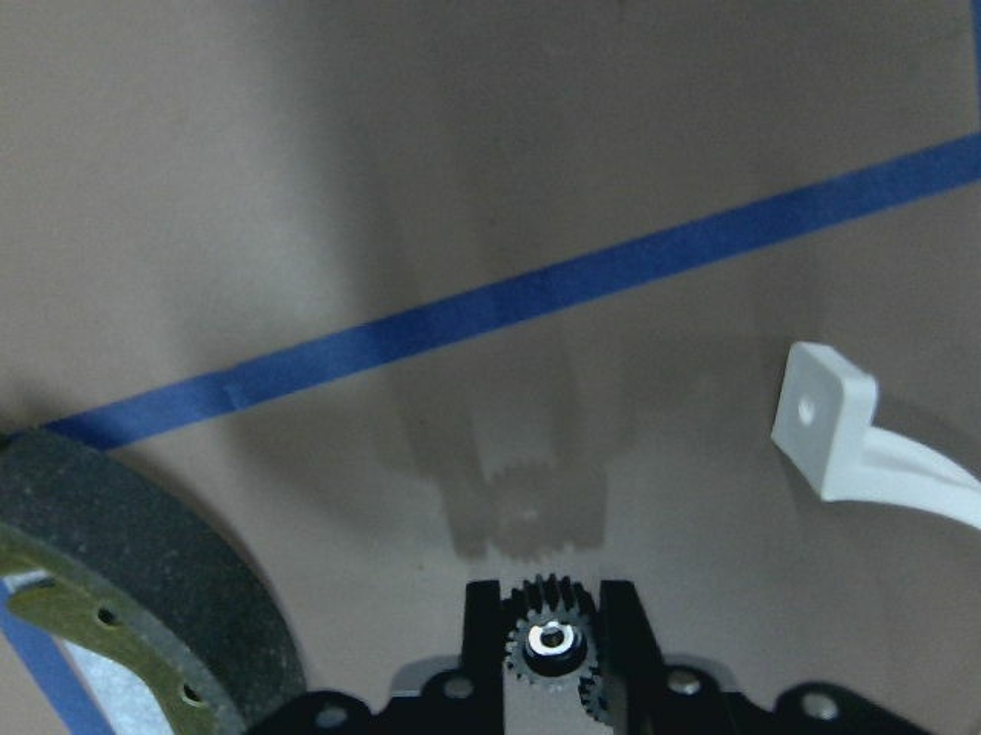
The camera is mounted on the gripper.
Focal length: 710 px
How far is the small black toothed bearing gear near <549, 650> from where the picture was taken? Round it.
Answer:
14 cm
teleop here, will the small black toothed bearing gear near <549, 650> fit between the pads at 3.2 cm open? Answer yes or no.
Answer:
Yes
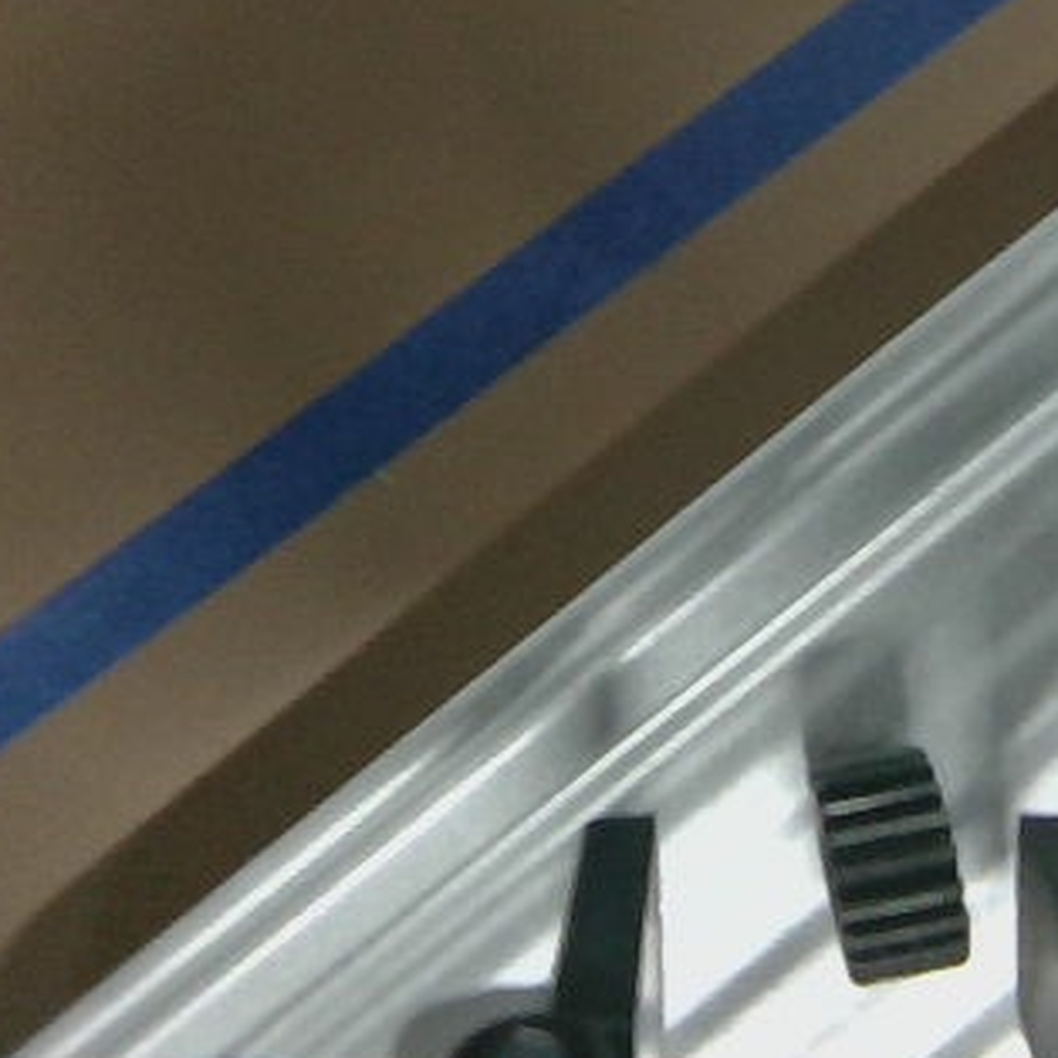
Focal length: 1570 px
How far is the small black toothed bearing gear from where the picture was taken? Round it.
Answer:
15 cm
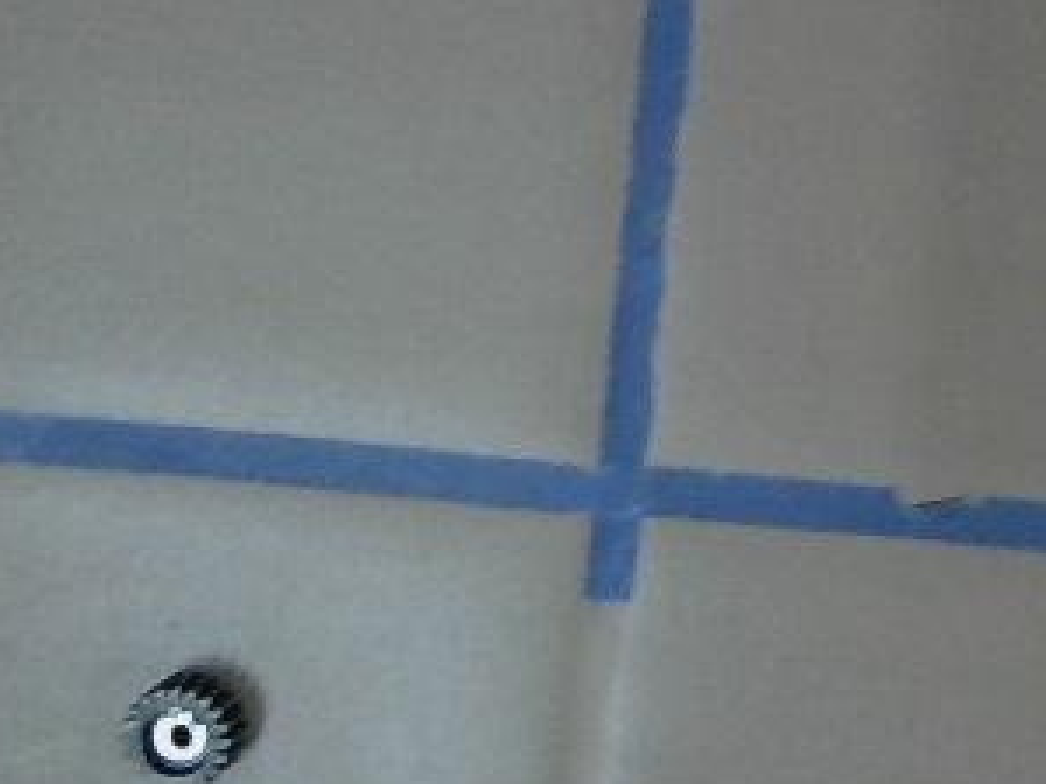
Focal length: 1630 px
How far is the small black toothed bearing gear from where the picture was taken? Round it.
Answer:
32 cm
